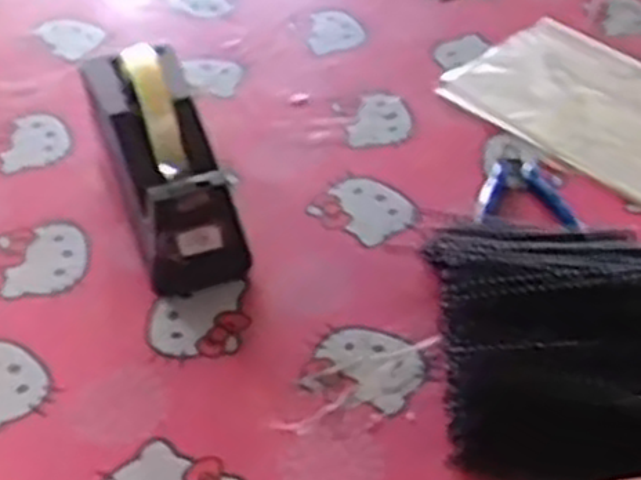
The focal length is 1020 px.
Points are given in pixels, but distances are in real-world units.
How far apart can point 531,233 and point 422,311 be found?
10.0cm

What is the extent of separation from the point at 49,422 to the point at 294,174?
30.1cm

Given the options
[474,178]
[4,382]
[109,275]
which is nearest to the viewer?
[4,382]

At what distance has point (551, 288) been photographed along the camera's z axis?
2.249ft

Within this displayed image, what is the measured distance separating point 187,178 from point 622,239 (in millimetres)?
327

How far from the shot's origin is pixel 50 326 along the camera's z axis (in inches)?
29.09

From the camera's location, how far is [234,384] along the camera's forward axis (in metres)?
0.702

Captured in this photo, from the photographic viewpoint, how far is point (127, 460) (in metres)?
0.658

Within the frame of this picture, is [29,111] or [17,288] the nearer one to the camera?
[17,288]

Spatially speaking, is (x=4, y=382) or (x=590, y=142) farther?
(x=590, y=142)

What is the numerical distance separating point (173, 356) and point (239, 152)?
221 mm

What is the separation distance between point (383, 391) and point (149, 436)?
0.527 ft

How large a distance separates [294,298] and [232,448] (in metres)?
0.141

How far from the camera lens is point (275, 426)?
0.673 metres

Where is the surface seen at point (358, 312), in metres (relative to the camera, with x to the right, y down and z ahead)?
(0.028, 0.053, 0.749)

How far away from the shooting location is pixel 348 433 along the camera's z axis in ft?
2.221

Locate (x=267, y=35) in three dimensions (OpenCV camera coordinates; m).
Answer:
(-0.053, -0.204, 1.024)

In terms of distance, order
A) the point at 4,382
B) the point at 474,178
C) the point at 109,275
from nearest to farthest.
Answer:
the point at 4,382, the point at 109,275, the point at 474,178

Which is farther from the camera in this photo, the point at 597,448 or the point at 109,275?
the point at 109,275

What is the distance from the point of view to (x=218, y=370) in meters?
0.711

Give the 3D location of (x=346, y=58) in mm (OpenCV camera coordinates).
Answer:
(24, -172, 975)

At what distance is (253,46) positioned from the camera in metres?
1.011

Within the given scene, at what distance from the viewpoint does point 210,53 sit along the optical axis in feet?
3.308
